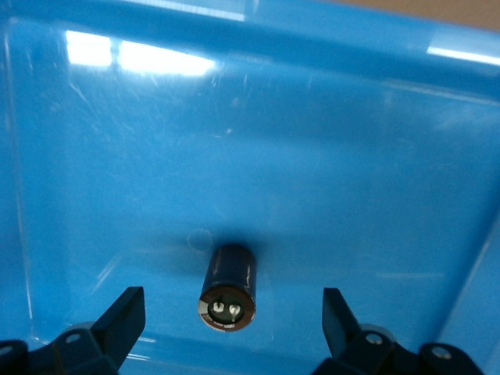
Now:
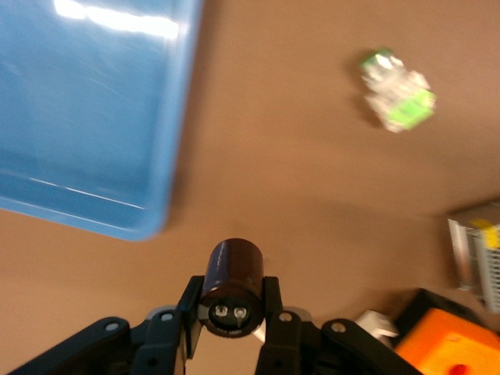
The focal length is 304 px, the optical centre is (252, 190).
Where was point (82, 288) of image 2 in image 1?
out of view
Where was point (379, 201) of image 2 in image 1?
out of view
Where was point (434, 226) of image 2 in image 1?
out of view
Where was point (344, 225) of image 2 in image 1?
out of view
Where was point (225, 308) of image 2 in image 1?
moved
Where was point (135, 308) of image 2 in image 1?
out of view
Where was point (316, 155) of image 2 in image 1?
out of view
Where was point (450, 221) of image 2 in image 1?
out of view
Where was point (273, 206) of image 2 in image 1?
out of view
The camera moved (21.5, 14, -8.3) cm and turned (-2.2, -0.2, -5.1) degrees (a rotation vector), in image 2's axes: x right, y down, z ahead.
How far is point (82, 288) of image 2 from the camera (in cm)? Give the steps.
In image 1: out of view, so can't triangulate
Depth ~ 36.0 cm
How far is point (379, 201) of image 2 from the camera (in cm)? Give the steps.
In image 1: out of view, so can't triangulate
Depth ~ 30.0 cm
